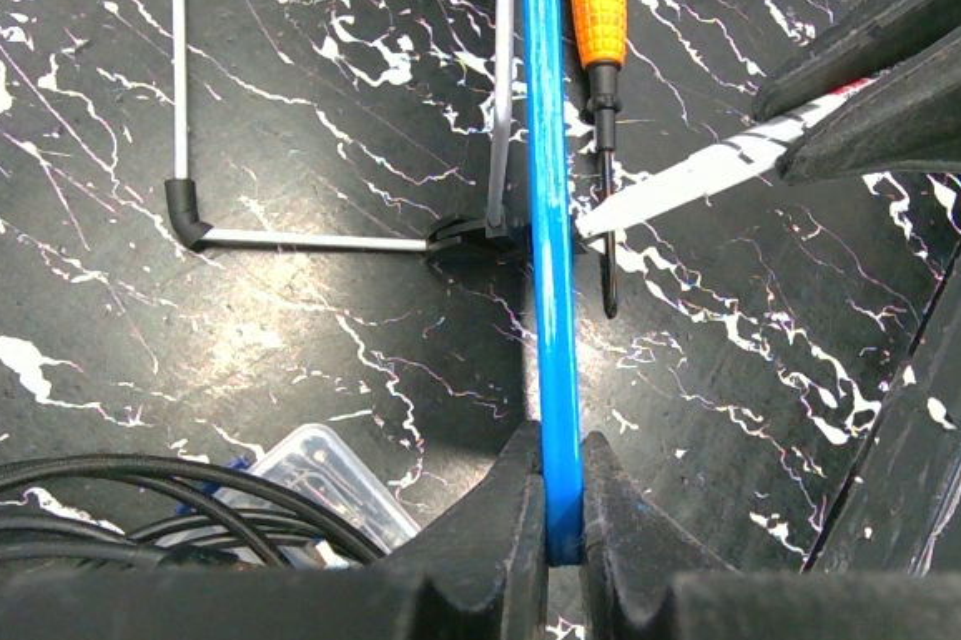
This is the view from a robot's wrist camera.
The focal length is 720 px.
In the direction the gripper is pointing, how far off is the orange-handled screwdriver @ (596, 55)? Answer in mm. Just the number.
246

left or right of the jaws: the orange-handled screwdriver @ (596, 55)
right

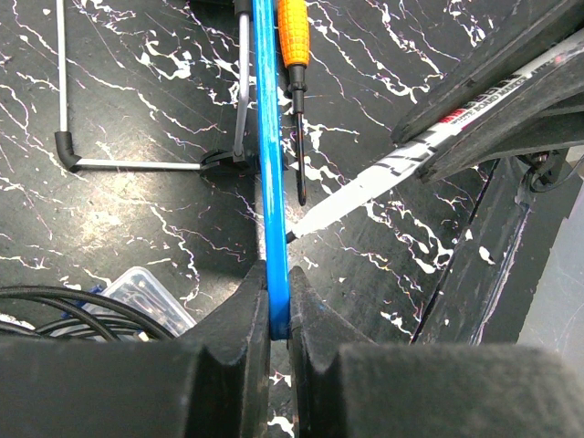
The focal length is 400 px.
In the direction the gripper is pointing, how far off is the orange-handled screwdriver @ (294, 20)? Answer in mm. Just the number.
266

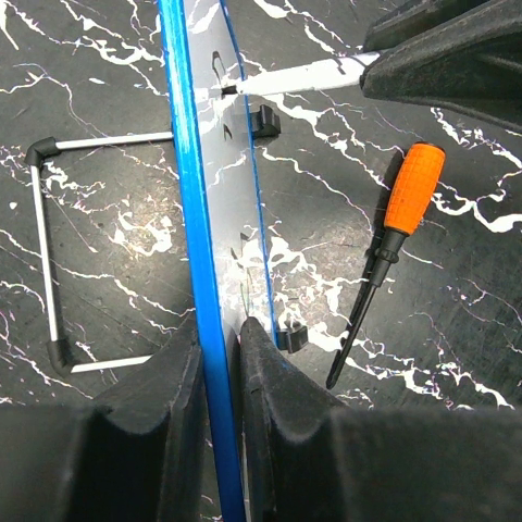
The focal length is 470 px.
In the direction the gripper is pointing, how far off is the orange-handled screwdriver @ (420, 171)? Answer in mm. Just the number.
172

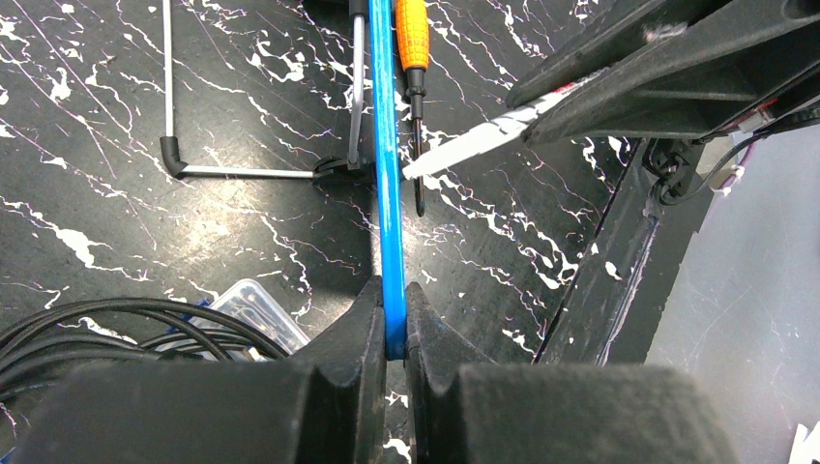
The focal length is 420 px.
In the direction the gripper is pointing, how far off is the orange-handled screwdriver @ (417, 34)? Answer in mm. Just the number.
262

